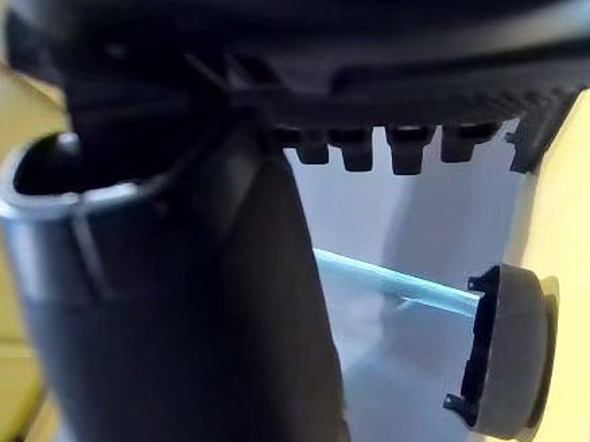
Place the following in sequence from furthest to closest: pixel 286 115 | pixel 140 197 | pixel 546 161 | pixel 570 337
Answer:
pixel 546 161 > pixel 570 337 > pixel 286 115 > pixel 140 197

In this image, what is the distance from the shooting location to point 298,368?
70 mm

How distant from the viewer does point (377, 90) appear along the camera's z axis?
0.218 feet

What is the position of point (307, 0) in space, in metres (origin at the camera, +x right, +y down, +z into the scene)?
(0.002, -0.027, 0.051)

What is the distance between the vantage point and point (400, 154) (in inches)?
5.17

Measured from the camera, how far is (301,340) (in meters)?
0.072

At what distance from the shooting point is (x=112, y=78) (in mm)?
59

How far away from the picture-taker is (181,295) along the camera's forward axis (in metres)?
0.054

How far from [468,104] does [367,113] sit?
0.71 inches

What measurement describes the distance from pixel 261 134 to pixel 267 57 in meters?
0.013

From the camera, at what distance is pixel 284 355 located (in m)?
0.067

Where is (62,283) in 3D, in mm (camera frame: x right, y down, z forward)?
(-29, 8, 55)

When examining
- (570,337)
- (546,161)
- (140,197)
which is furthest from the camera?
(546,161)

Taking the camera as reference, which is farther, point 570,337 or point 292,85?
point 570,337

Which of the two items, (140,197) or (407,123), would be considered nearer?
(140,197)

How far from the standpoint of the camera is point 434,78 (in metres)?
0.064

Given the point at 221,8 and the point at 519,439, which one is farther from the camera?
the point at 519,439

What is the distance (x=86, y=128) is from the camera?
0.063 metres

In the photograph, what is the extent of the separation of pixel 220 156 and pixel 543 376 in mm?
281

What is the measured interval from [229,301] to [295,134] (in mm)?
55

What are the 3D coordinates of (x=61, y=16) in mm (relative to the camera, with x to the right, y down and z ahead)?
(-30, -27, 57)

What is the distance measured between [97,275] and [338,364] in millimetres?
60
